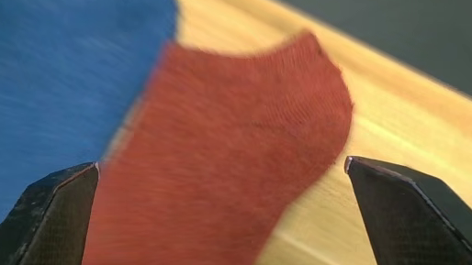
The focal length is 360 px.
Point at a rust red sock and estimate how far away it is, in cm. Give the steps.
Position in the image: (236, 134)
Edges: (113, 157), (266, 238)
Size in pixels = sqrt((266 - 113)**2 + (238 - 157)**2) = 173 px
Actual size ~ 7.7 cm
Depth = focal length * actual size / size in pixels = 360 * 7.7 / 173 = 16.0 cm
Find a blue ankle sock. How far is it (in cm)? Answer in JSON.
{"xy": [47, 74], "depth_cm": 16.2}
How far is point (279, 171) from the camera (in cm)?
16.2
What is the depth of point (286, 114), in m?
0.166
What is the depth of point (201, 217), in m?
0.159
